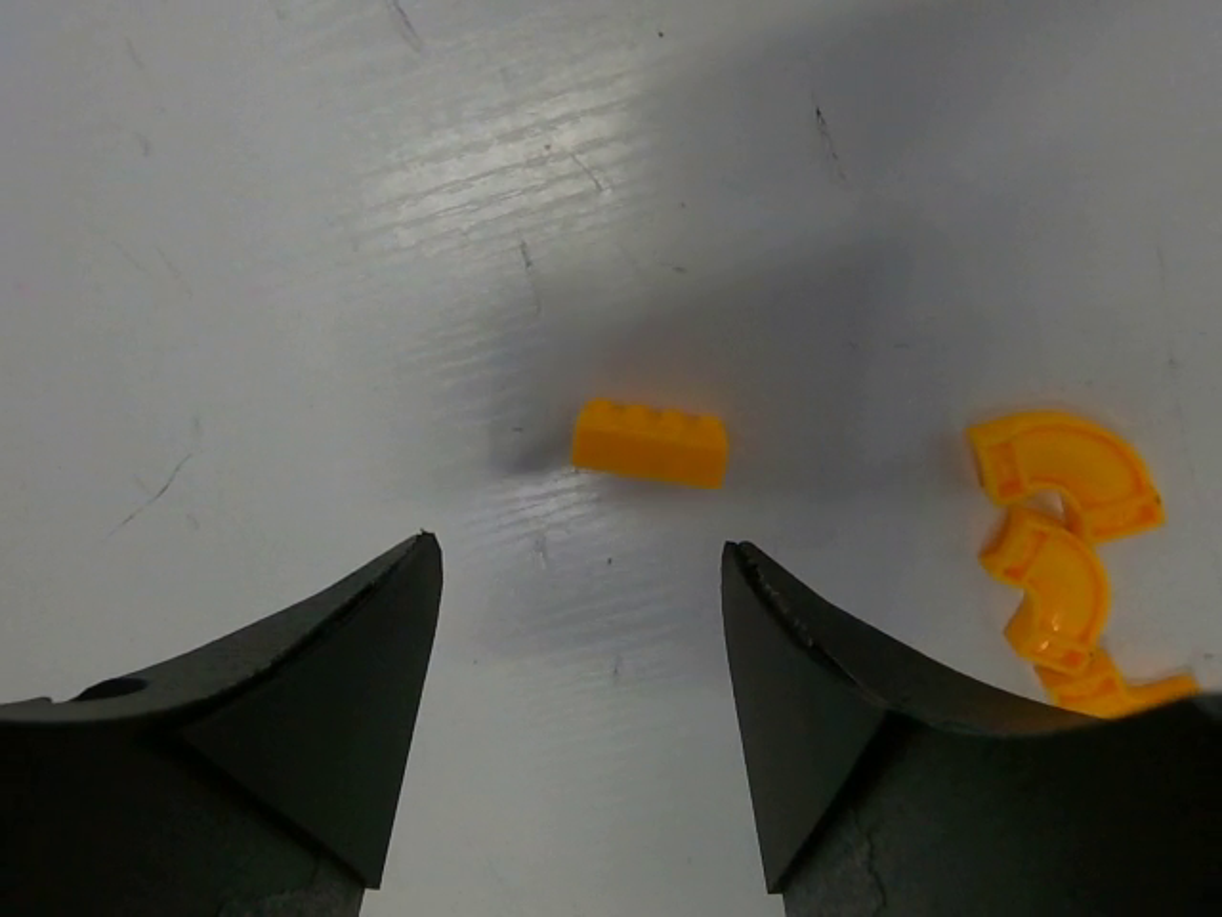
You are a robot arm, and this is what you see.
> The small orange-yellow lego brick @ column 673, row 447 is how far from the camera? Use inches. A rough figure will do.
6 inches
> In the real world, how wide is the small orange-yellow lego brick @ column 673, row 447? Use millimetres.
16 millimetres
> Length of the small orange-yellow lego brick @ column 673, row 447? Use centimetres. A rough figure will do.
3 centimetres
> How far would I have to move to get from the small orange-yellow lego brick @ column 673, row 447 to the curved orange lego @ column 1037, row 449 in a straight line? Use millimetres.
77 millimetres
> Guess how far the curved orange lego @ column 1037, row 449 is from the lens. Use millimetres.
156 millimetres
